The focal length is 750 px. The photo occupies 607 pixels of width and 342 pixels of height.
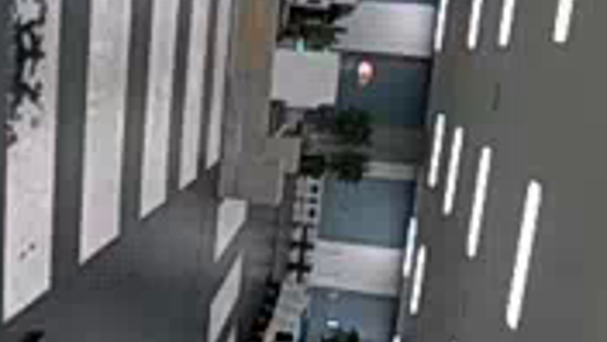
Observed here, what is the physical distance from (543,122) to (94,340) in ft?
14.73

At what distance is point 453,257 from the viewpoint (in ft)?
32.41

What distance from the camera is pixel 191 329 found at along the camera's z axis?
20.042ft

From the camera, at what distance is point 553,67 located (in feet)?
21.44

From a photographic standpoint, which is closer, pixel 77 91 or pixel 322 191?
pixel 77 91

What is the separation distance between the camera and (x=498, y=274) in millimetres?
7433

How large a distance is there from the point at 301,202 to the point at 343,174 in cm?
94.7

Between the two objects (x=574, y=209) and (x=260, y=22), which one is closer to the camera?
(x=574, y=209)

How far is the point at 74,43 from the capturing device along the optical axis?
286.2cm

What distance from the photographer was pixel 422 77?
1384.4 cm

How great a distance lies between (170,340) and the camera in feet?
17.41

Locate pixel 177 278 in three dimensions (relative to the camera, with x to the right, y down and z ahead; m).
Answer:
(-0.923, 0.778, 5.350)

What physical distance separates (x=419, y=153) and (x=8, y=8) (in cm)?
1209.5

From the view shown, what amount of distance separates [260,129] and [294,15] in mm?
3084

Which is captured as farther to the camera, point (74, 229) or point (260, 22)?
point (260, 22)

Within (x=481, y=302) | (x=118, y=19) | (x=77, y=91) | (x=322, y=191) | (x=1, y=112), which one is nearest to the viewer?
(x=1, y=112)

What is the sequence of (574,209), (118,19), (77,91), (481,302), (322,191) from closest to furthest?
1. (77,91)
2. (118,19)
3. (574,209)
4. (481,302)
5. (322,191)

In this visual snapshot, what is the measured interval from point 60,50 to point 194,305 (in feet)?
12.20

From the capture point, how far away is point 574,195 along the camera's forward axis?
5.50 m

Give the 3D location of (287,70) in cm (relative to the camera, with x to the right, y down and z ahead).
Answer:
(-21.1, -117.1, 889.8)

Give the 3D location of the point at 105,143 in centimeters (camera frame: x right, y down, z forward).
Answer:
(-91.6, -12.8, 337.1)

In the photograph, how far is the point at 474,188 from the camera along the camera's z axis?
9212 mm

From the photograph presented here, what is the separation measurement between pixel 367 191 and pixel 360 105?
1.60 m
